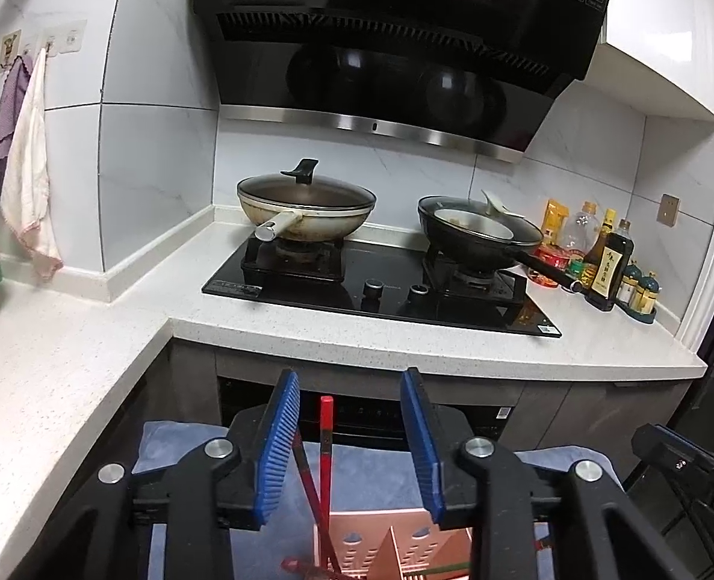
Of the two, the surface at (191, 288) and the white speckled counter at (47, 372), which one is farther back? The surface at (191, 288)
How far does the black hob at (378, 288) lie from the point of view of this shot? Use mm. 726 millimetres
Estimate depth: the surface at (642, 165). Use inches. 39.1 inches
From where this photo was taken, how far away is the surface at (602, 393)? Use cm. 68.4 centimetres
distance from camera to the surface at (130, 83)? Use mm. 497 millimetres
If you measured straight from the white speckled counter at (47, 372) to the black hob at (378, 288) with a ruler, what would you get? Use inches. 23.8 inches
